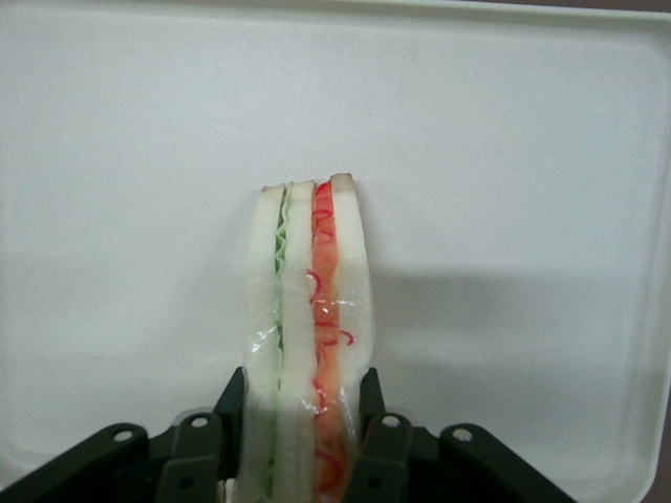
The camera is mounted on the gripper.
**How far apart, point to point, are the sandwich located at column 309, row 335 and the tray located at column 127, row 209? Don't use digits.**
Thirteen centimetres.

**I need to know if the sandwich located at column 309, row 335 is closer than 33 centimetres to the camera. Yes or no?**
Yes.

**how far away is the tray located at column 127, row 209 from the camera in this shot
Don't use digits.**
Twenty-one centimetres.

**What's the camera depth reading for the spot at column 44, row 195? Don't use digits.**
Twenty-one centimetres.

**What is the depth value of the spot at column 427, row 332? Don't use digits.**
Twenty-two centimetres.

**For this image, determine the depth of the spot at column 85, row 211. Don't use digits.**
Twenty-one centimetres.

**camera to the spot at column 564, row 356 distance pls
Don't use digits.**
Twenty-two centimetres.

